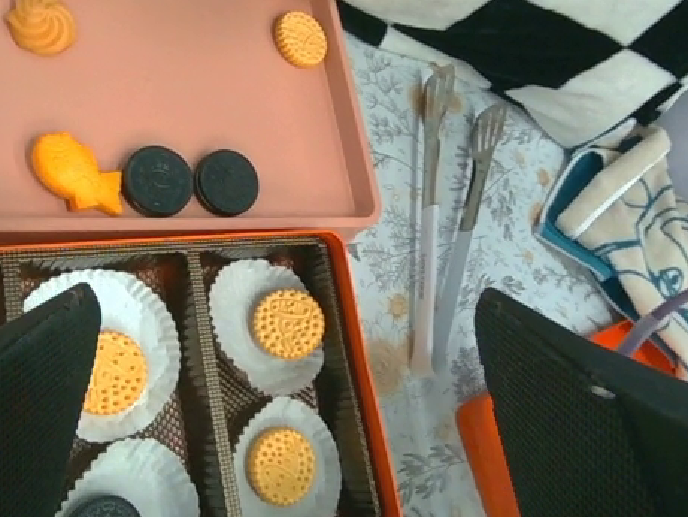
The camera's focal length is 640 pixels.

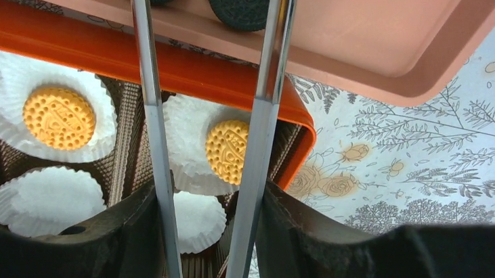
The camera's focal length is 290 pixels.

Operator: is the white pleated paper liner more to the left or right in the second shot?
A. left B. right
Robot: A. left
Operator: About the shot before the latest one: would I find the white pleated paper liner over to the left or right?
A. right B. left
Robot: B. left
